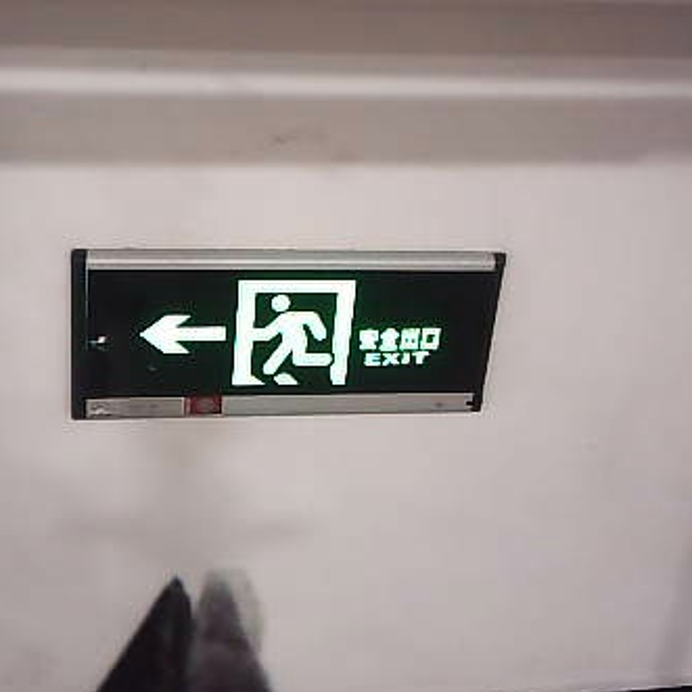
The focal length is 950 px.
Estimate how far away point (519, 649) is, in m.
1.002
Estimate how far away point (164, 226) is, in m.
0.773
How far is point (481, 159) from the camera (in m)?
0.767
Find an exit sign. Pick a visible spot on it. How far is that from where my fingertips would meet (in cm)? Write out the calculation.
Where the fingertips would meet: pixel (186, 601), depth ≈ 9.6 cm
Exit sign: pixel (377, 358), depth ≈ 85.0 cm
Ahead = object depth - fingertip depth = 85.0 - 9.6 = 75.4 cm
Right of the fingertips ≈ 10.0 cm
Down from the fingertips ≈ 7.7 cm
Straight-line distance = sqrt(ahead^2 + right^2 + down^2) = sqrt(75.4^2 + 10.0^2 + 7.7^2) = 76.4 cm
